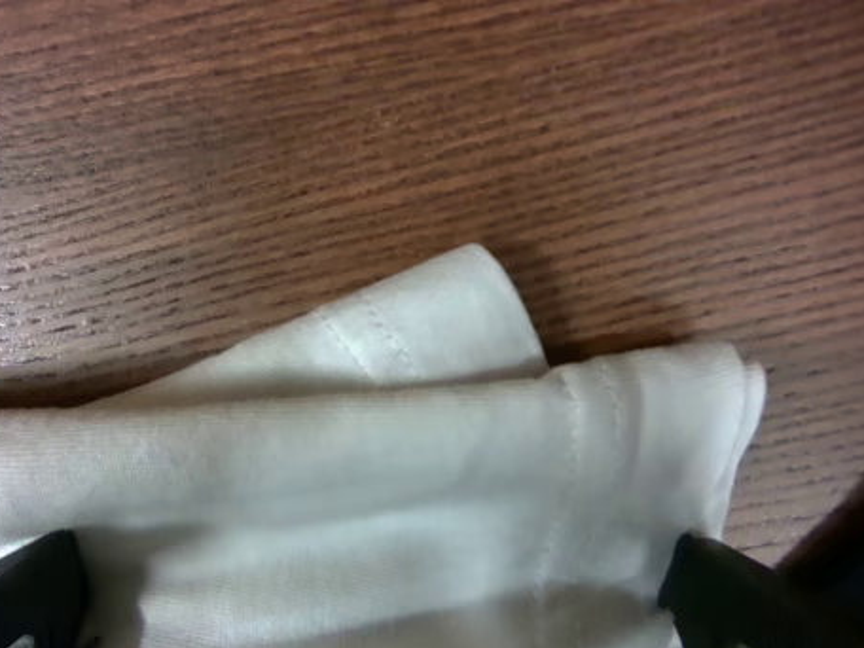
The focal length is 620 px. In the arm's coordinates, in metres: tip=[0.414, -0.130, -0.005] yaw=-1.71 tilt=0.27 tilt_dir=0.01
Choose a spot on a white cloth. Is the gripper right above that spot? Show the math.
White cloth: pixel (417, 472)
Where the gripper would land: (390, 563)
Gap right in the picture ≈ 0.004 m
Gap up in the picture ≈ 0.016 m
Picture right, in the arm's axes = (cos(yaw), sin(yaw)) = (cos(-1.71), sin(-1.71)) = (-0.139, -0.990)
Picture up, in the arm's axes = (-sin(yaw), cos(yaw)) = (0.990, -0.139)
Move = gap right · picture right + gap up · picture up = 0.004 · (-0.139, -0.990) + 0.016 · (0.990, -0.139) = (0.015, -0.006) m
Target = tip + move = (0.414, -0.130) + (0.015, -0.006) = (0.429, -0.136) m
Distance to move = √(0.015² + (-0.006)²) = 0.016 m
Lined up (within 0.02 m)? 0.016 < 0.02, so yes
